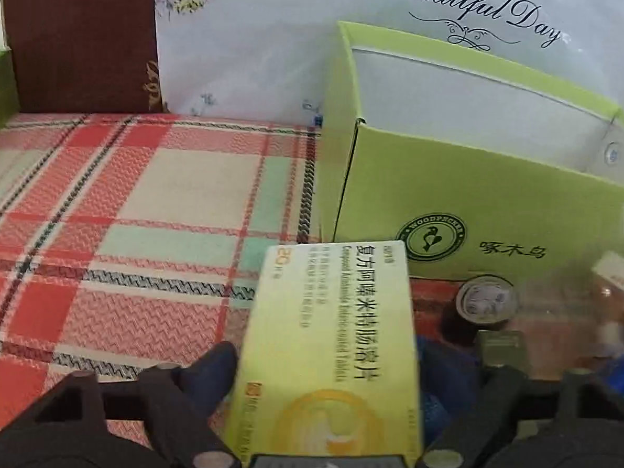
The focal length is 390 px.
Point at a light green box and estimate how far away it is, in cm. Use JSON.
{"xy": [480, 159], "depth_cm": 15.0}
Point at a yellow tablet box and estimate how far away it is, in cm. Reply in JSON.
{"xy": [326, 382], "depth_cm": 12.2}
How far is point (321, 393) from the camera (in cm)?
12.0
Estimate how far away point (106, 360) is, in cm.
15.1
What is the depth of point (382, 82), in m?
0.276
